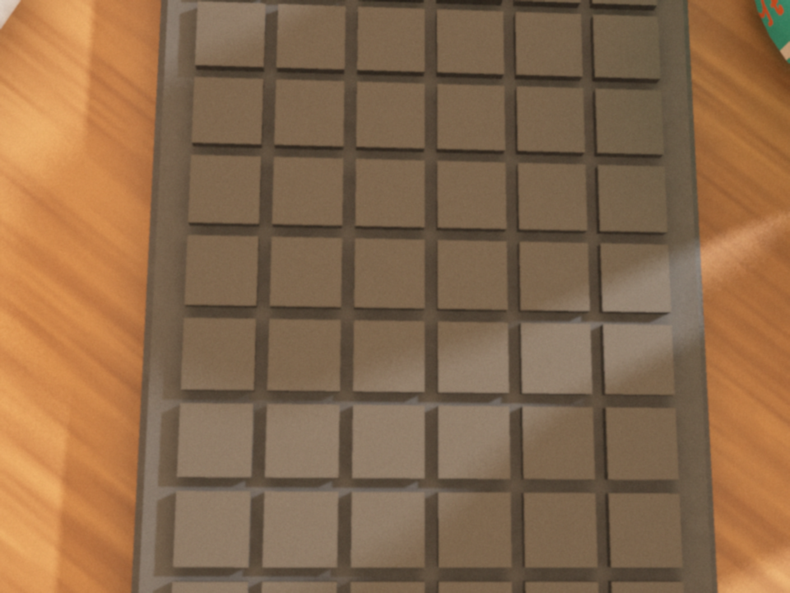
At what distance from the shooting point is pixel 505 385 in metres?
0.233

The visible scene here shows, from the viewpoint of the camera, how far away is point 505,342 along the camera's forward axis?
0.769 feet

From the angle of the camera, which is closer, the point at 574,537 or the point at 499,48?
the point at 574,537

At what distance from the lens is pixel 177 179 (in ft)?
0.786

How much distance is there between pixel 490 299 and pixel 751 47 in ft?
0.338

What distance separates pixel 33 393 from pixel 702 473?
15.6cm

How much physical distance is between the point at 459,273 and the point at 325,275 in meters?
0.031

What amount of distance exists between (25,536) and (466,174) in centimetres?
13.1

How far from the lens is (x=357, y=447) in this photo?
0.748ft

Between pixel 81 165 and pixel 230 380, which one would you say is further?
pixel 81 165

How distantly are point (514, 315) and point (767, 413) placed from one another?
0.069 m

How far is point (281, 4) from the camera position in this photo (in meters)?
0.246

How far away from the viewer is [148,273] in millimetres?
237

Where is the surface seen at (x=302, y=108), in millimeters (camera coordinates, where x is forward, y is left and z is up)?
(242, 22, 44)

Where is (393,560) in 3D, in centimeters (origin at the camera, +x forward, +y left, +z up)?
(22.4, 0.0, -5.7)

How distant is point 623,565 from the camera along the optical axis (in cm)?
22.7

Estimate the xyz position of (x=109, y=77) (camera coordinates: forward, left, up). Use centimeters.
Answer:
(25.8, 7.1, 5.5)

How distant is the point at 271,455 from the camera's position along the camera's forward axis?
0.226 meters

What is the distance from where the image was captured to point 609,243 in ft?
0.799

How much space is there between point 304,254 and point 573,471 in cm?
7.8
